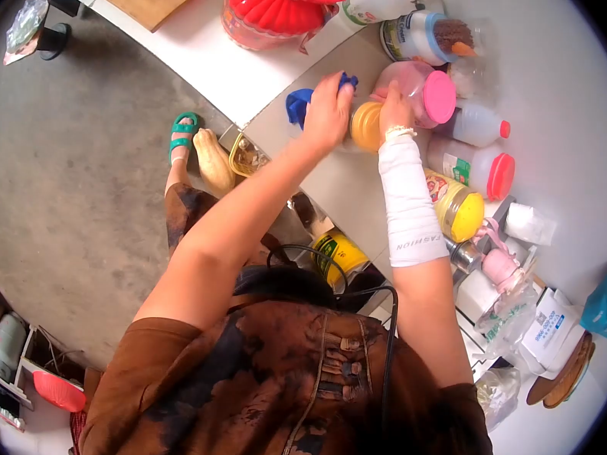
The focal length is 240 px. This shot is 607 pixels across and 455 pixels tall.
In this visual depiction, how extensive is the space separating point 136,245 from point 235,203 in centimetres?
109.0

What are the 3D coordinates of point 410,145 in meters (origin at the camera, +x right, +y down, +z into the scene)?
(0.155, -0.117, 0.298)

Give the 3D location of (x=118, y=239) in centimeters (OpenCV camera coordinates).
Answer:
(-98.4, 7.0, 97.8)

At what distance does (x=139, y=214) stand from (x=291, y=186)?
40.63 inches

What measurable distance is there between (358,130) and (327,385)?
13.44 inches

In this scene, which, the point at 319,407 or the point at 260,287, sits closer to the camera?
the point at 319,407

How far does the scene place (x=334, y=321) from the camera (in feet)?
0.835

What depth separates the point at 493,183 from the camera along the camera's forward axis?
1.549ft

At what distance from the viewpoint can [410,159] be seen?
0.977 feet

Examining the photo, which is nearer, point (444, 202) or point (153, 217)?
point (444, 202)

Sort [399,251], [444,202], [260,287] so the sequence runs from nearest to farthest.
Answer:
1. [399,251]
2. [260,287]
3. [444,202]

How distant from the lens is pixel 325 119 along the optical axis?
0.324 metres

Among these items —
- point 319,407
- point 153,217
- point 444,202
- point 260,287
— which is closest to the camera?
point 319,407

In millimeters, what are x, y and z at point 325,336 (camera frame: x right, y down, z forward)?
(25, 116, 232)

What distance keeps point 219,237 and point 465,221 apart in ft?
1.855

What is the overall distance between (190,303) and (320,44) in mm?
522

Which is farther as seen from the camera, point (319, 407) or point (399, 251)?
point (399, 251)

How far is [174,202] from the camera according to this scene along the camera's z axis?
0.633 metres

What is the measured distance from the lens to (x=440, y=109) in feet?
1.296

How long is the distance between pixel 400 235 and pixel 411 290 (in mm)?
78

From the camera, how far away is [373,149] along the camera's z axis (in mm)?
354

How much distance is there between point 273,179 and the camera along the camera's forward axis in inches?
11.58

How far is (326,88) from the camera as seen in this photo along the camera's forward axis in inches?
13.07
